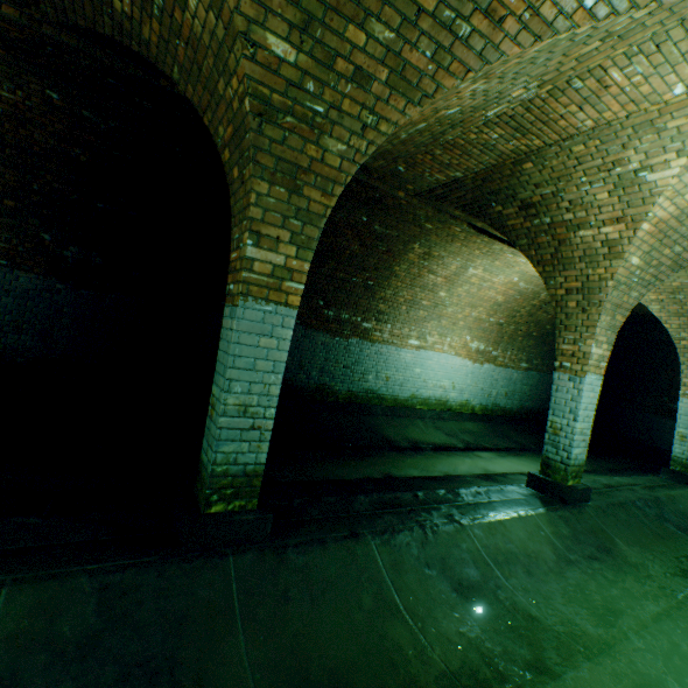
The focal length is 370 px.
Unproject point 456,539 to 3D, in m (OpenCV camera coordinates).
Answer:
(1.14, 1.97, 3.79)

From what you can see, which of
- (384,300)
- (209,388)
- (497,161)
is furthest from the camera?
(384,300)

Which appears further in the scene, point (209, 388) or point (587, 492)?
point (209, 388)

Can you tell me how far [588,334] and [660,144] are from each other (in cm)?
249

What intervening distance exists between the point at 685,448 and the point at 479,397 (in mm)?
4879

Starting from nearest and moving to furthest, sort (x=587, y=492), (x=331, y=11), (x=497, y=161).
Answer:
1. (x=331, y=11)
2. (x=497, y=161)
3. (x=587, y=492)

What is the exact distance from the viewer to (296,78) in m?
2.47

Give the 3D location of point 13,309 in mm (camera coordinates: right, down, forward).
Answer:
(-5248, -549, 5986)

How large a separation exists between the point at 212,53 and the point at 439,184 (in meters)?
4.02

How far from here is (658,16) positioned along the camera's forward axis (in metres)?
2.57

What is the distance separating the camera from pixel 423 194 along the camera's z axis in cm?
619

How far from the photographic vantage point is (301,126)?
8.64 feet

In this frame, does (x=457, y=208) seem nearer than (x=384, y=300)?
Yes

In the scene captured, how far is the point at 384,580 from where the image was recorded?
10.1 ft

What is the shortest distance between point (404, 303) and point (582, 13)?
7.26 meters

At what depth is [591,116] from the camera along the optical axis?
12.1 ft

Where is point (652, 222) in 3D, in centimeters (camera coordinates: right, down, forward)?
(372, -147, 444)

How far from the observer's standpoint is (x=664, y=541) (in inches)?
208

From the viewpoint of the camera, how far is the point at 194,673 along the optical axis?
2109mm

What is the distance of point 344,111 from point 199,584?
3428mm

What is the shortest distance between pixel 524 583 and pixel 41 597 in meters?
3.83

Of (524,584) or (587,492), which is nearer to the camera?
(524,584)

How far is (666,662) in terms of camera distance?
3.13 m
